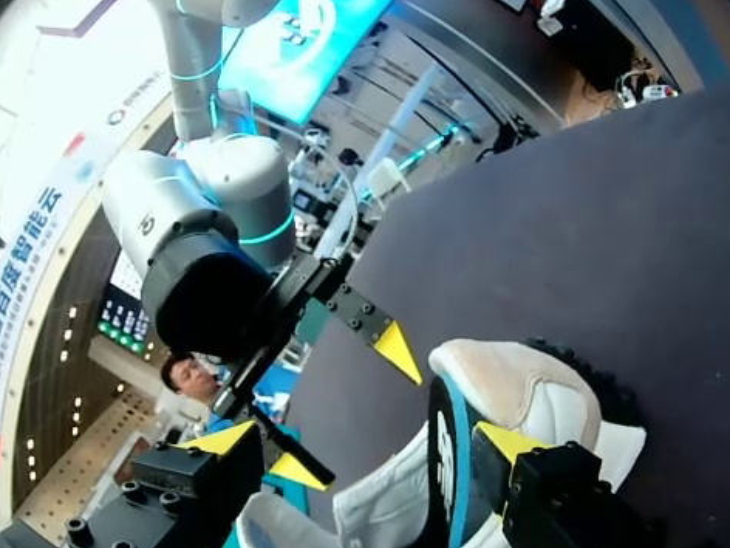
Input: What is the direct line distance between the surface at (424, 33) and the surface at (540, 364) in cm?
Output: About 188.0cm.
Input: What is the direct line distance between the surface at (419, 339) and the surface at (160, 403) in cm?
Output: About 815.8cm.
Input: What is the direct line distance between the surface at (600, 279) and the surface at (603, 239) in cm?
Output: About 3.7cm.
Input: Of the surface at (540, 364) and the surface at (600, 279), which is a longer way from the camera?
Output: The surface at (600, 279).
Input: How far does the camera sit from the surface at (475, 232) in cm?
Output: About 41.4cm.
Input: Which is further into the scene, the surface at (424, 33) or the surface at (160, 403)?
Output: The surface at (160, 403).
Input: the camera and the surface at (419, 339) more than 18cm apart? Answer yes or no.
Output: Yes.
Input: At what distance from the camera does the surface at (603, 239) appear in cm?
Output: About 20.8cm.
